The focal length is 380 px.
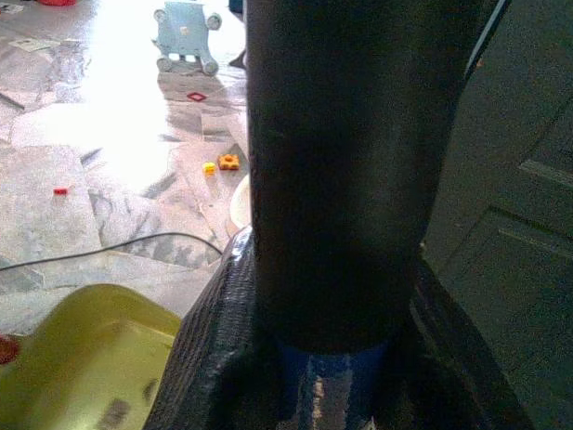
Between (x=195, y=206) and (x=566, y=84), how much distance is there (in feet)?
3.161

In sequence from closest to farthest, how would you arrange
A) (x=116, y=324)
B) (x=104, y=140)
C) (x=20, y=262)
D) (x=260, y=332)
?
(x=260, y=332)
(x=116, y=324)
(x=20, y=262)
(x=104, y=140)

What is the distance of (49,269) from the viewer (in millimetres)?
893

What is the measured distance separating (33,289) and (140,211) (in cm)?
34.1

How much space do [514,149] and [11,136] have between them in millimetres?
1422

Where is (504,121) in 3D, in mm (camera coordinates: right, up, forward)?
(270, 116, 466)

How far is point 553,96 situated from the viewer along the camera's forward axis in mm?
438

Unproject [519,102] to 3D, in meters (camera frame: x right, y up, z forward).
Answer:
(0.279, 0.134, 0.450)

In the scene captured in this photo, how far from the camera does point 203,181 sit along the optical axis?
50.02 inches

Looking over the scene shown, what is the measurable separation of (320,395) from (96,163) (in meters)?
1.326

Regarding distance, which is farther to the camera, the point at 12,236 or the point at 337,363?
the point at 12,236

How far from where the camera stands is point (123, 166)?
4.047ft

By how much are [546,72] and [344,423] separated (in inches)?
19.65

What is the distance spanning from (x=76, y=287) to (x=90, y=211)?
0.861 ft

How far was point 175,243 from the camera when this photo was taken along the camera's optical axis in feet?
3.414

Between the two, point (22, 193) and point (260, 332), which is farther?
point (22, 193)

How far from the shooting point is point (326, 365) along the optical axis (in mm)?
61

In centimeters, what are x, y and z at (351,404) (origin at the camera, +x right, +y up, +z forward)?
(1.1, -3.3, 6.5)

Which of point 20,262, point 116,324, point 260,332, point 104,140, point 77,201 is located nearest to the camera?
point 260,332

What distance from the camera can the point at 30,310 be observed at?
2.674 ft

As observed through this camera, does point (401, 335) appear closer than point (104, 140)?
Yes

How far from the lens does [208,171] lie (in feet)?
4.294

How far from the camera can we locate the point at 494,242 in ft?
1.877
